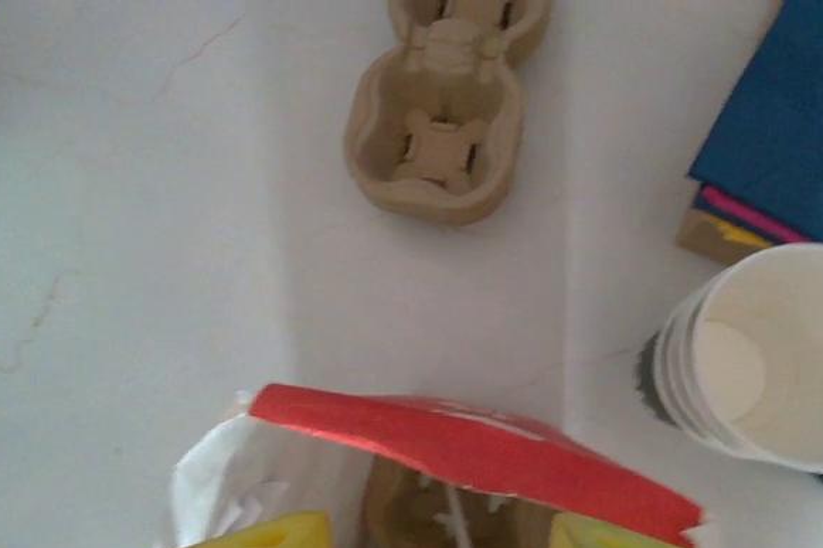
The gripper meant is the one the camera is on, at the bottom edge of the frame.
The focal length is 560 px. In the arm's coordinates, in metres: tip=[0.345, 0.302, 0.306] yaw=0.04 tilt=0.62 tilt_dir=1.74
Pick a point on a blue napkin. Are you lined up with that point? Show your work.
Blue napkin: pixel (798, 145)
Where the gripper would land if lowered straight down: (477, 452)
Error right in the picture ≈ 0.183 m
Error up in the picture ≈ 0.176 m
Picture right, in the arm's axes = (cos(yaw), sin(yaw)) = (cos(0.04), sin(0.04)) = (0.999, 0.040)
Picture up, in the arm's axes = (-sin(yaw), cos(yaw)) = (-0.040, 0.999)
Move = error right · picture right + error up · picture up = 0.183 · (0.999, 0.040) + 0.176 · (-0.040, 0.999) = (0.176, 0.183) m
Target = tip + move = (0.345, 0.302) + (0.176, 0.183) = (0.521, 0.485) m
Distance to move = √(0.176² + 0.183²) = 0.254 m
Lined up (within 0.02 m)? 0.254 ≥ 0.02, so no
